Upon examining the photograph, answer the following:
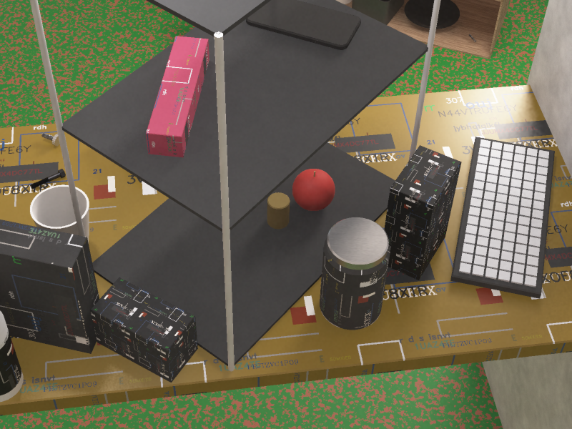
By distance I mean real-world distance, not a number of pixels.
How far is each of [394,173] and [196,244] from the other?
34.6 cm

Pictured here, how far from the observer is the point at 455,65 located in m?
2.872

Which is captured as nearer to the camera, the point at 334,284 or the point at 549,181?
the point at 334,284

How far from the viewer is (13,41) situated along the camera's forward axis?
9.518 feet

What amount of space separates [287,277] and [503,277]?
313 millimetres

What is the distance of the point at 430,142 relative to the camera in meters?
1.666

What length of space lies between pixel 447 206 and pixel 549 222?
0.204m

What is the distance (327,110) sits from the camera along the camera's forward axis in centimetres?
128.9

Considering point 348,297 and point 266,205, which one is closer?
point 348,297

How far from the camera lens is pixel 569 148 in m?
1.617

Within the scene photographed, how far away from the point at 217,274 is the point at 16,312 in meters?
0.290

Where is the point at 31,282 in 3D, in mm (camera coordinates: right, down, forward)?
(-325, 87, 1283)

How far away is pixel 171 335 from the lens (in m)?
1.309

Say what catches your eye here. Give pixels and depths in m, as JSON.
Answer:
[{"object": "phone", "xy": [307, 22], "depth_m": 1.393}, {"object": "bolt", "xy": [48, 179], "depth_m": 1.582}]

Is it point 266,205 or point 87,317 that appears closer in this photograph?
point 87,317

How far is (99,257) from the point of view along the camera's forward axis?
1.485 meters

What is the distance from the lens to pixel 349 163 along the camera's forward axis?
1.623 meters

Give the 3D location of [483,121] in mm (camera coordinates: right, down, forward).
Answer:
(335, -158, 1703)
